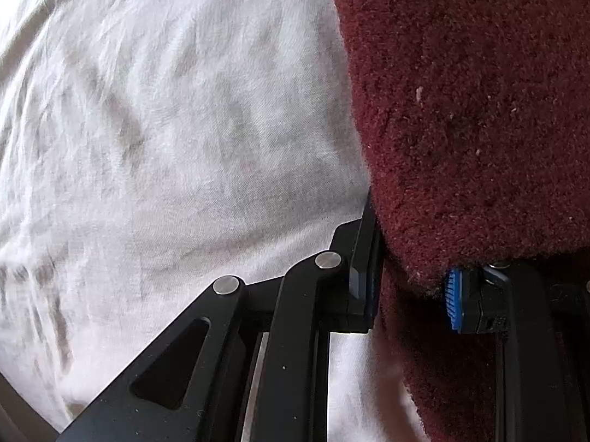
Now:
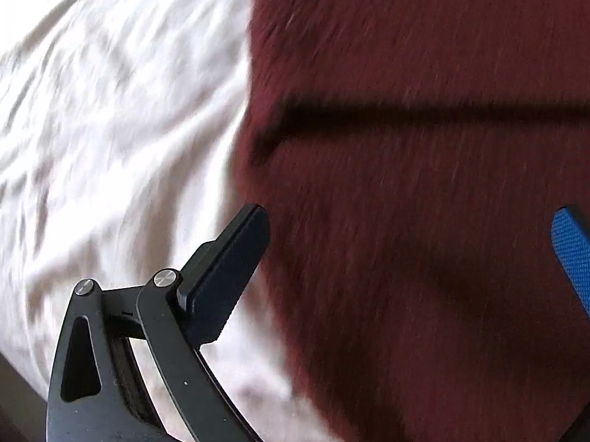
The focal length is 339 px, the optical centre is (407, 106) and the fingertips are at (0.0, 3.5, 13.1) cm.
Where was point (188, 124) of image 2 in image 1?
[271, 248]
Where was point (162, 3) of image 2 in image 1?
[181, 9]
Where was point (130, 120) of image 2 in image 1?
[163, 226]
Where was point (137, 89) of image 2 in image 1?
[160, 169]
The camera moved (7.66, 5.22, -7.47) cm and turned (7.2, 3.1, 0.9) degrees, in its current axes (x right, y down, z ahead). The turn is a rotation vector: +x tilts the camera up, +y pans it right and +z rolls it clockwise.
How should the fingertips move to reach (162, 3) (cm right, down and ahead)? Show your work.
Same point in image 1: (181, 9)
Lens distortion: too large to triangulate
Depth by eye ~ 20.0 cm
Right of the camera ~ -18.8 cm
Down from the camera ~ -8.0 cm
From the fingertips = (right, down, depth) - fingertips = (-18.8, -8.0, 20.0) - (0.0, 3.5, 13.1) = (-18.8, -11.5, 6.9) cm
Is that point where the fingertips would close? no
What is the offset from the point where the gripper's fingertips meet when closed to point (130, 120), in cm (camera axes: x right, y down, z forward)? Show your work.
Same point in image 1: (163, 226)
Lens distortion: too large to triangulate
Depth by eye ~ 16.5 cm
Right of the camera ~ -18.1 cm
Down from the camera ~ 0.9 cm
From the fingertips = (right, down, depth) - fingertips = (-18.1, 0.9, 16.5) - (0.0, 3.5, 13.1) = (-18.1, -2.6, 3.4) cm
Is that point where the fingertips would close? no
